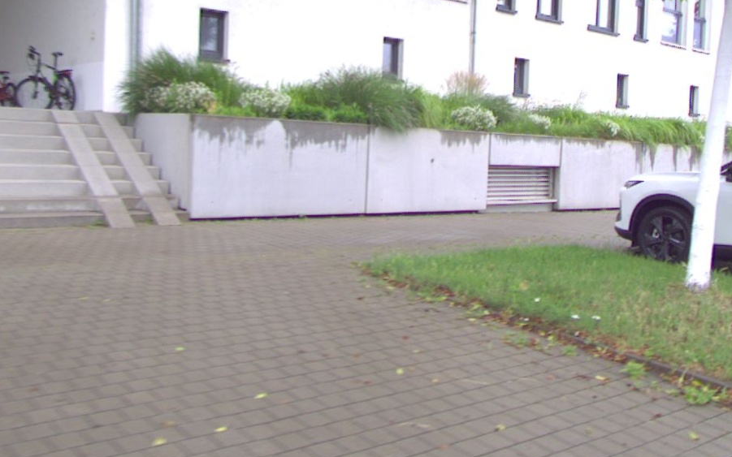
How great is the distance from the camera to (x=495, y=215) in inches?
527

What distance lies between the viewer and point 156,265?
23.5 ft

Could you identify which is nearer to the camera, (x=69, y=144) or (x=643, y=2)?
(x=69, y=144)

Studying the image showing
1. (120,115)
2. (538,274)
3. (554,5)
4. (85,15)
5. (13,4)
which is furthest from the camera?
(554,5)

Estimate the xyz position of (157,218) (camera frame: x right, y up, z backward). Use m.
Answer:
(-2.55, 0.12, -9.87)

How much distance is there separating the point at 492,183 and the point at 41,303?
32.3ft

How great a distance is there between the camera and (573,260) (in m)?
8.31

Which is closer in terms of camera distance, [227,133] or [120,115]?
[227,133]

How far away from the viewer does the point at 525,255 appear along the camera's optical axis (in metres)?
8.47

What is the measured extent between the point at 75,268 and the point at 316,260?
2233 millimetres

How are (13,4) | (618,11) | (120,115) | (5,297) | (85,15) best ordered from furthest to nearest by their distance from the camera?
(618,11), (13,4), (85,15), (120,115), (5,297)

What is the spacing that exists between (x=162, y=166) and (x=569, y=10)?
497 inches

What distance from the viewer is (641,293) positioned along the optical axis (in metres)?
6.78

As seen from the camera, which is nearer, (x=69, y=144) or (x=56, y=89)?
(x=69, y=144)

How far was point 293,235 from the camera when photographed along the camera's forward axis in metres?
9.56

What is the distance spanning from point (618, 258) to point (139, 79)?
688 centimetres

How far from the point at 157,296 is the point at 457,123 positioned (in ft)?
27.6

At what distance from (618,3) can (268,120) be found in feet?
45.2

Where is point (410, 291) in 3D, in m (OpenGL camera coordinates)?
(0.37, -0.50, -6.83)

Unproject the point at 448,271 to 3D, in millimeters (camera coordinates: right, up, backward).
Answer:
(734, -362, -7256)

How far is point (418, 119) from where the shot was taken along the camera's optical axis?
12.7 m

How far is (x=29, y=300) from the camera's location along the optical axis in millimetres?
5750

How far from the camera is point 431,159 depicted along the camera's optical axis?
1294cm
